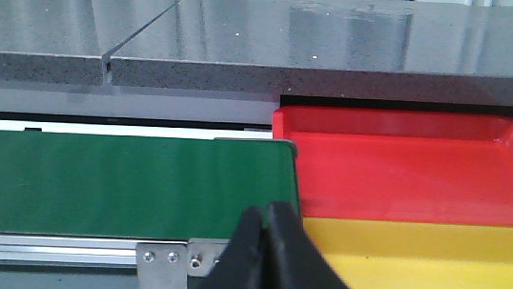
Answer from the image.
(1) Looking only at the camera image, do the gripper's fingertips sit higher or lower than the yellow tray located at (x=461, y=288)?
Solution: In the camera image, the gripper's fingertips appear higher than the yellow tray located at (x=461, y=288).
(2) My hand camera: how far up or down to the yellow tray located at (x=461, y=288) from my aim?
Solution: Jog 18.6cm down.
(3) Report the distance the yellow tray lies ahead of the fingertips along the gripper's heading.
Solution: The yellow tray is 20.0cm ahead.
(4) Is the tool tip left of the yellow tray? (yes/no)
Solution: yes
